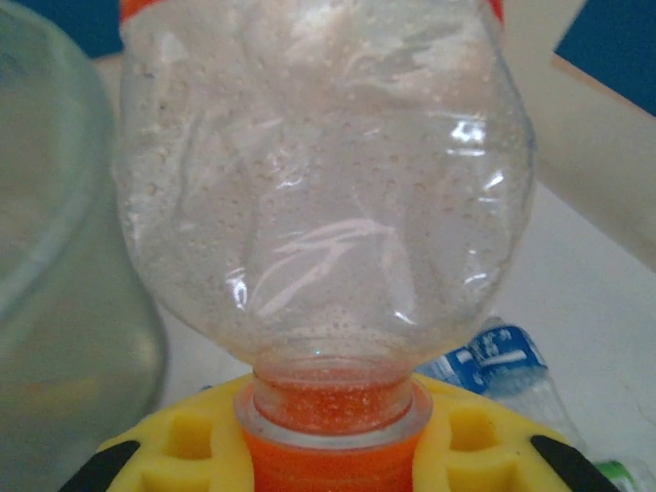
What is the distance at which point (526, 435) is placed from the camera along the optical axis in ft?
0.20

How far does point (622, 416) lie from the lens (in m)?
0.42

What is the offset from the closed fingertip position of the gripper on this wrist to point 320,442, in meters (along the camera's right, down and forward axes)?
(-0.003, -0.005, -0.032)

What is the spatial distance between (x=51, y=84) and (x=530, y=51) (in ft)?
2.03

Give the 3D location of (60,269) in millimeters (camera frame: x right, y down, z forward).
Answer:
(-97, 9, 144)

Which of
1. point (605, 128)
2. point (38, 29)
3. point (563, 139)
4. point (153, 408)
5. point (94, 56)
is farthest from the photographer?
point (563, 139)

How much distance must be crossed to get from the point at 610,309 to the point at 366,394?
1.802 ft

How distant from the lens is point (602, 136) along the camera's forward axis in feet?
1.87

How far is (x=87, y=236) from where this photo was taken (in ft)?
0.52

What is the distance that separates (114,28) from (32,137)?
21.2cm

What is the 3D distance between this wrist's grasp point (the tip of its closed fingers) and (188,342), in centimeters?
34.4

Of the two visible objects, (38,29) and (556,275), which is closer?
(38,29)

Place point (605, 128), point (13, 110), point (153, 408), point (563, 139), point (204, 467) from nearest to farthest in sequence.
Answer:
point (204, 467) → point (13, 110) → point (153, 408) → point (605, 128) → point (563, 139)

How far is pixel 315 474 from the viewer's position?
5.6cm

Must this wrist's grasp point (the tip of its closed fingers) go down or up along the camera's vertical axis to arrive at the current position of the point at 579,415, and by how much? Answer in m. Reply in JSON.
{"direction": "down", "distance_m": 0.141}

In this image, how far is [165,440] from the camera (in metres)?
0.06

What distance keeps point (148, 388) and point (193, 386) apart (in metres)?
0.05

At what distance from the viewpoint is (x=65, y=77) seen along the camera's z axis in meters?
0.19

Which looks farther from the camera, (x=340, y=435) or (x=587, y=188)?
(x=587, y=188)

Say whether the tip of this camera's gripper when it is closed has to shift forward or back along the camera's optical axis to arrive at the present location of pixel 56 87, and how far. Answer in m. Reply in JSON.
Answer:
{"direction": "forward", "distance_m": 0.119}

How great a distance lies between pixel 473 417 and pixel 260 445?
0.04 meters

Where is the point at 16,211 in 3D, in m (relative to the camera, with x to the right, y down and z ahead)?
(-0.253, -0.027, 0.324)

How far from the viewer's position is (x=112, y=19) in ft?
1.33

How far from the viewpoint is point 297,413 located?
63mm

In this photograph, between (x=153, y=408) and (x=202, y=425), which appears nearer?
(x=202, y=425)

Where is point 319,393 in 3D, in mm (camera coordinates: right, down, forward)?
(-1, 22, 61)

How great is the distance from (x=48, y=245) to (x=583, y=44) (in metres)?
0.65
